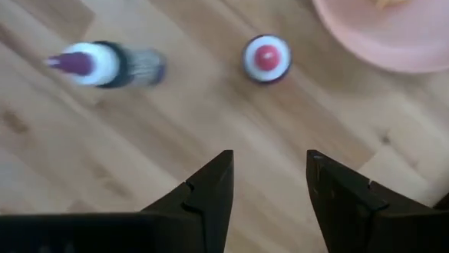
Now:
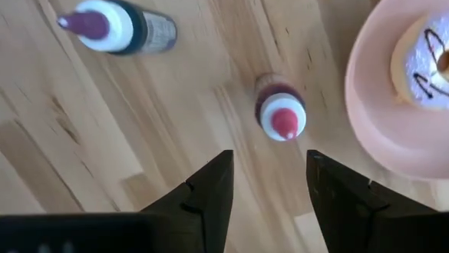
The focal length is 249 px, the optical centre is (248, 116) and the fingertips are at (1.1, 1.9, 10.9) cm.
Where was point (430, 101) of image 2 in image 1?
out of view
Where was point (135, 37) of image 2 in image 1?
[122, 67]
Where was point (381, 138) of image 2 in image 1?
[390, 49]
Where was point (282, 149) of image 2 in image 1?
[302, 111]
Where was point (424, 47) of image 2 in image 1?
out of view
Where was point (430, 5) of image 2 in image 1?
out of view
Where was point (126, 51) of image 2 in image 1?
[116, 80]
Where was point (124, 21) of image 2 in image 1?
[109, 56]
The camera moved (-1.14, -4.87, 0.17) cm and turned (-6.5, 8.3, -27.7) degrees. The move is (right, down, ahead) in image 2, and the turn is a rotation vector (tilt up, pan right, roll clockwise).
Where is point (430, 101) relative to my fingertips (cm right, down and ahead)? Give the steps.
In image 1: out of view, so can't triangulate
Estimated depth ≈ 20.4 cm
Right of the camera ≈ 15.1 cm
Down from the camera ≈ -1.3 cm
Offset = (right, down, depth) - fingertips = (15.1, -1.3, 20.4) - (1.1, 1.9, 10.9) = (14.0, -3.2, 9.5) cm
If I closed now, would that point be between the fingertips? no
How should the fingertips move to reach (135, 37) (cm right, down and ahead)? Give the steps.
In image 1: (122, 67)
Lens distortion: small
With the camera's turn undone = (122, 67) rotated by (6.5, -8.3, 27.7) degrees = (118, -37)
Shift in y = -37 - 37 = -74 px
Pixels from centre = -37 - 116 = -153 px
Depth = (focal length × move down - pixels from centre × move ahead) / shift = (249 × (-4.87) - (-153) × 0.17) / (-74) = (-1212.63 - (-26.01)) / (-74) = -1186.62 / (-74) = 16.0 cm
Right of the camera = (x - centre x) × depth / focal length = (135 - 248) × 16.0 / 249 = -7.3 cm
Down from the camera = (y - centre y) × depth / focal length = (37 - 116) × 16.0 / 249 = -5.1 cm
Offset = (right, down, depth) - fingertips = (-7.3, -5.1, 16.0) - (1.1, 1.9, 10.9) = (-8.4, -7.0, 5.1) cm
If I closed now, would that point be between the fingertips? no
